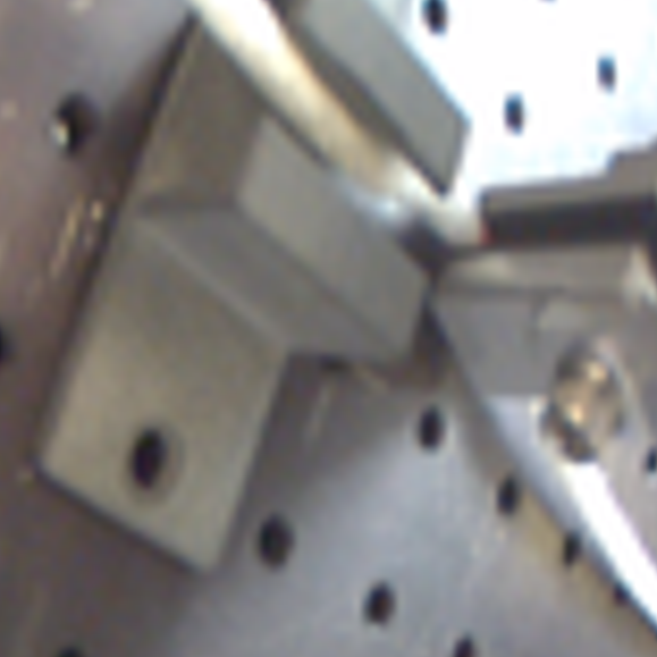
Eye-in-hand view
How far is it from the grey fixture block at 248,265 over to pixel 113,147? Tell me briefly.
The estimated distance from pixel 113,147 to the grey fixture block at 248,265 is 1 in.
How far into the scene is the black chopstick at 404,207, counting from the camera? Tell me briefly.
I can't answer that: there isn't a black chopstick in the photo.
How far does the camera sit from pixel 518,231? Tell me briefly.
The z-distance from the camera to pixel 518,231 is 5 in.
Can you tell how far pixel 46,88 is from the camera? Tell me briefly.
From the viewpoint of this photo, pixel 46,88 is 4 in away.
